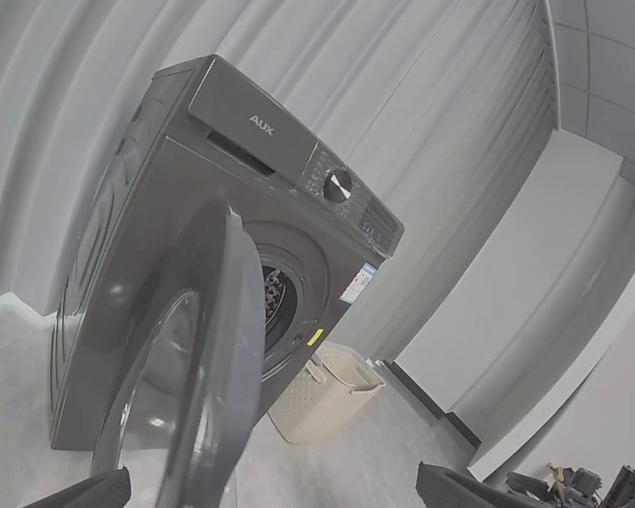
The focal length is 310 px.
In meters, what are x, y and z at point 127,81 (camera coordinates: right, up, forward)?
(-0.463, 0.473, 0.666)

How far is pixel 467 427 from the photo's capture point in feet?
8.17

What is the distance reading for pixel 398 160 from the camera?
1.48 metres

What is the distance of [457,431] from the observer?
2.47 meters

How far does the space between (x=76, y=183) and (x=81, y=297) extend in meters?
0.45

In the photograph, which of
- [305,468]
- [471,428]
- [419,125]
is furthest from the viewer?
[471,428]

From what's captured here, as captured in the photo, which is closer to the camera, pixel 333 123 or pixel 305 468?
pixel 305 468

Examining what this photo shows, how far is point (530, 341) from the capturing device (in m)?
2.43

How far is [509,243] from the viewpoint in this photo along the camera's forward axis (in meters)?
2.61

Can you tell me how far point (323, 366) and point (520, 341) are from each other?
2347 mm

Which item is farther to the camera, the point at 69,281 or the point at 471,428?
the point at 471,428

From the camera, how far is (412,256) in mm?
2011

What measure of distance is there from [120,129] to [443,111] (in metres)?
1.45

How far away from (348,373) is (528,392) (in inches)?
79.01

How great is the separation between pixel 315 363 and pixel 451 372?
2.12 m

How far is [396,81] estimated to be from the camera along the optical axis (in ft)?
4.08

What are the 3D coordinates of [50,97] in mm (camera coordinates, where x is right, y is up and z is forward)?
(-643, 441, 574)

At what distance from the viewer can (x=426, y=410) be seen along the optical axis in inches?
95.99

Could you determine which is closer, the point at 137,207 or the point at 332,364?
the point at 137,207

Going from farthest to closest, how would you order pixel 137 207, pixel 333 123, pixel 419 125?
pixel 419 125
pixel 333 123
pixel 137 207

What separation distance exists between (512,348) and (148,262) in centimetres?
300.1

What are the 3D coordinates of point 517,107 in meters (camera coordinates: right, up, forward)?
(1.421, 1.074, 1.965)

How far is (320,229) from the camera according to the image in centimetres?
60.5
